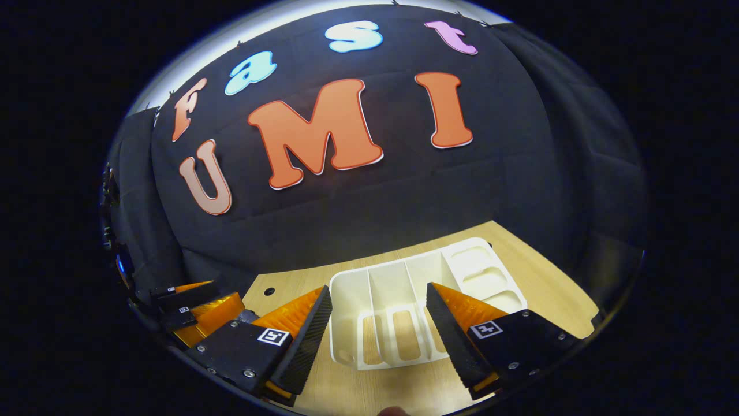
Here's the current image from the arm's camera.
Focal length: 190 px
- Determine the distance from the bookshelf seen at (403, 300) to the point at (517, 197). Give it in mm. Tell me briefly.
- 693 millimeters
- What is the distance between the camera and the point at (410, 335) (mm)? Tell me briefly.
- I'd estimate 327 millimeters.
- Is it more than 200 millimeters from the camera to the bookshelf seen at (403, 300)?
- Yes.
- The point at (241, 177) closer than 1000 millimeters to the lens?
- Yes.
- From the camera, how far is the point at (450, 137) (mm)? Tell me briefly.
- About 498 millimeters from the camera.
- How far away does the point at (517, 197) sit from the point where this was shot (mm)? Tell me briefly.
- Its depth is about 628 millimeters.
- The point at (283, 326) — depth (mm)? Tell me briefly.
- Somewhere near 79 millimeters.
